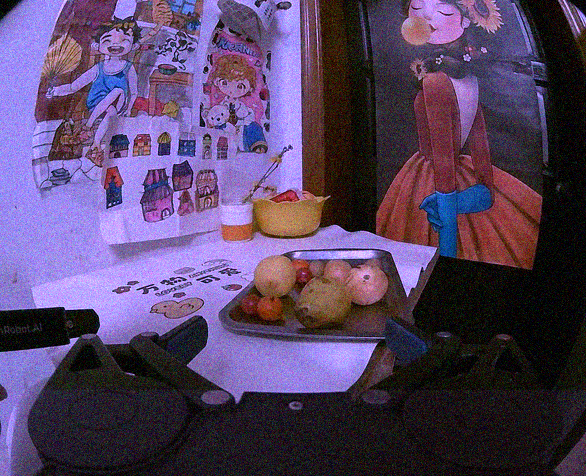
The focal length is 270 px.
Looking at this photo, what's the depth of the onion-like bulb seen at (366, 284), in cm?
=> It's about 31 cm away.
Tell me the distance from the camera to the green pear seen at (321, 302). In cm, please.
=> The green pear seen at (321, 302) sits about 25 cm away.
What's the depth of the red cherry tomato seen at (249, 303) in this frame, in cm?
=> The depth is 31 cm.
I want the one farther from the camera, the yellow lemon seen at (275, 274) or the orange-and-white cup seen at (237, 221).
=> The orange-and-white cup, by depth.
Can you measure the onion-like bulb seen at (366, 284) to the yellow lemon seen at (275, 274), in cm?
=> It's about 11 cm.
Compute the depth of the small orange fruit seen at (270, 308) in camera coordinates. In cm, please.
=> Around 29 cm.
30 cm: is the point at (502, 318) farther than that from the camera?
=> yes
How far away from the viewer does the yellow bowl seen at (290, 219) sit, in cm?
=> 68 cm.
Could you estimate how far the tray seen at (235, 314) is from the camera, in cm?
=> Somewhere near 30 cm.
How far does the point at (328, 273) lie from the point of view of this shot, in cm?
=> Its depth is about 35 cm.
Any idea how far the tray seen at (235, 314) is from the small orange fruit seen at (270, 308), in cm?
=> ~4 cm
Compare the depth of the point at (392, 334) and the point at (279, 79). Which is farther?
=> The farther one is the point at (279, 79).
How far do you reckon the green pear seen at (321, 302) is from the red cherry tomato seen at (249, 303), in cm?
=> roughly 10 cm
